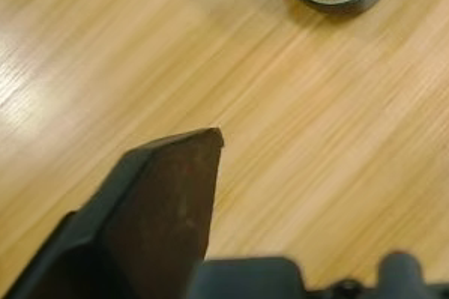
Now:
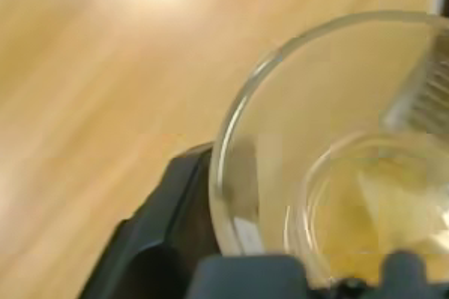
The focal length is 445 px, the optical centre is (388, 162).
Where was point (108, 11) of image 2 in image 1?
out of view
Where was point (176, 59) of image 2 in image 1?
out of view
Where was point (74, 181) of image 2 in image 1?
out of view
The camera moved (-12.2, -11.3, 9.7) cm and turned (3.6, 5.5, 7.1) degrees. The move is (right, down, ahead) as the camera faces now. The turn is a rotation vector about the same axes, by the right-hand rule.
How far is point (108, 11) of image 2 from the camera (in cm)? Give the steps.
Match in image 1: out of view, so can't triangulate
Depth ≈ 23.8 cm
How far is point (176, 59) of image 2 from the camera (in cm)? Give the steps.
Match in image 1: out of view, so can't triangulate
Depth ≈ 23.2 cm
